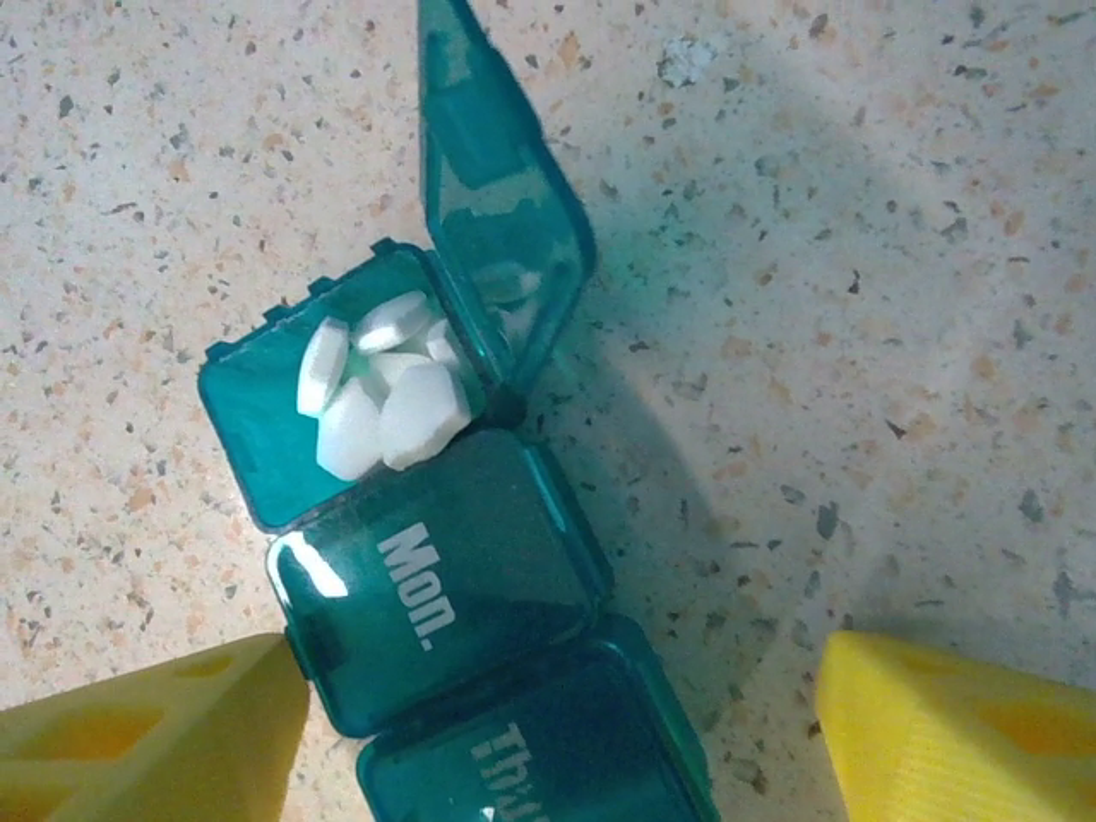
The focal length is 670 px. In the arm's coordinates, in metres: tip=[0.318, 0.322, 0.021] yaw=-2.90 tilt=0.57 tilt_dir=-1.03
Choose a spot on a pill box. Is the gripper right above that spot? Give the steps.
Pill box: at (437, 584)
Spot straight below the gripper: (560, 666)
Offset right in the image ≈ -0.013 m
Offset up in the image ≈ 0.013 m
Image right, in the arm's axes = (cos(yaw), sin(yaw)) = (cos(-2.90), sin(-2.90)) = (-0.971, -0.239)
Image up, in the arm's axes = (-sin(yaw), cos(yaw)) = (0.239, -0.971)
Move = offset right × image right + offset up × image up = -0.013 × (-0.971, -0.239) + 0.013 × (0.239, -0.971) = (0.016, -0.010) m
Goal = tip + move = (0.318, 0.322) + (0.016, -0.010) = (0.334, 0.312) m
Distance to move = √(0.016² + (-0.010)²) = 0.019 m
Lined up (within 0.02 m)? 0.019 < 0.02, so yes
